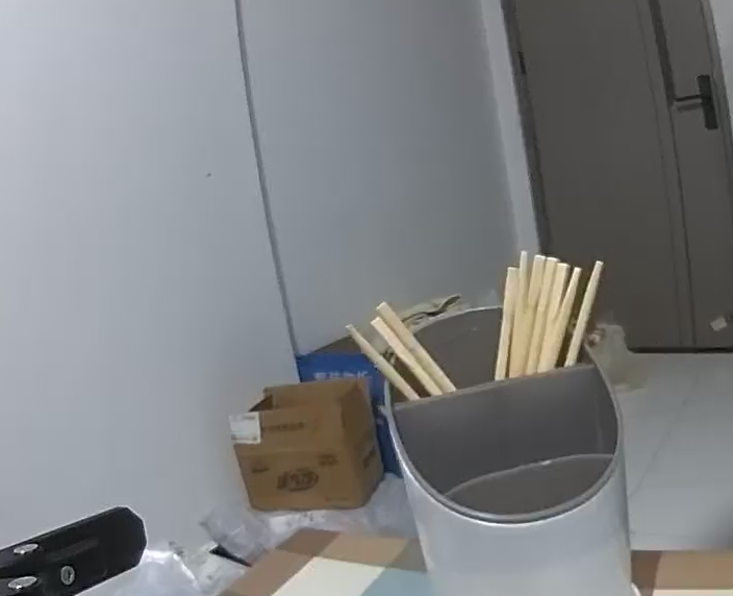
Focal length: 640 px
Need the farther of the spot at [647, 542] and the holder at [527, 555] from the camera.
spot at [647, 542]
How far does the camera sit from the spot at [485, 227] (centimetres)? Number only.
247
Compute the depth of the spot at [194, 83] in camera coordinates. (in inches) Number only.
54
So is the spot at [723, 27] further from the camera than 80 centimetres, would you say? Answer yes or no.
Yes
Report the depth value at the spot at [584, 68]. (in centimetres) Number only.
242
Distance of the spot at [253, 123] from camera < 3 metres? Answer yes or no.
Yes
